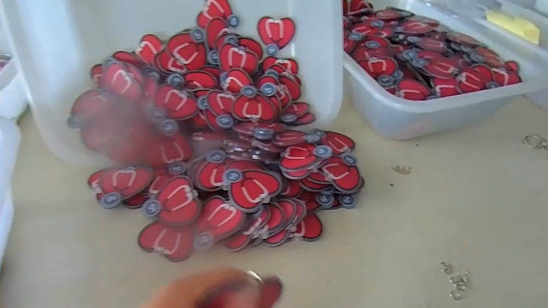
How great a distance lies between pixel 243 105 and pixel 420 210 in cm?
22.9

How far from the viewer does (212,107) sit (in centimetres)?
38.7

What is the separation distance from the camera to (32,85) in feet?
1.076

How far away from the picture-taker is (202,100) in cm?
38.9

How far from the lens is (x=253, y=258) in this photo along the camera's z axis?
11.64 inches

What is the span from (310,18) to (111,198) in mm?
306

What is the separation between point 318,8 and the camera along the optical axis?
1.297 ft

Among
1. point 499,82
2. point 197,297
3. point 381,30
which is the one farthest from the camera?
point 381,30

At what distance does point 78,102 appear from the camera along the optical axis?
380 mm

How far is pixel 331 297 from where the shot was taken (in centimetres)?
27.4

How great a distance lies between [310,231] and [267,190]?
5.7cm

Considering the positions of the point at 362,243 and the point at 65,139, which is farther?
the point at 65,139

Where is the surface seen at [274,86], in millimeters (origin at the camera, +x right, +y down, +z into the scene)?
(1, -87, 425)

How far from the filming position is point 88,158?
36.3 cm

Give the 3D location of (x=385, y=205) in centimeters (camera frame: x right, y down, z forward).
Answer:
(11.8, 5.5, 34.9)

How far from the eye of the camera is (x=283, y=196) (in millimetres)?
335

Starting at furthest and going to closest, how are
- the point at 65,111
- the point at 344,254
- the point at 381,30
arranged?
the point at 381,30
the point at 65,111
the point at 344,254

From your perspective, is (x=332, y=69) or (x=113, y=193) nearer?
(x=113, y=193)

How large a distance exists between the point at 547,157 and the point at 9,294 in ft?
1.915

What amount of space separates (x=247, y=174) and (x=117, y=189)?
13.1 centimetres

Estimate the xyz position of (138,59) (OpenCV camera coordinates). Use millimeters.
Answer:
(-164, -115, 407)

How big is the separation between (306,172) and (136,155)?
7.45 inches

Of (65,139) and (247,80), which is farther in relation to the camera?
(247,80)
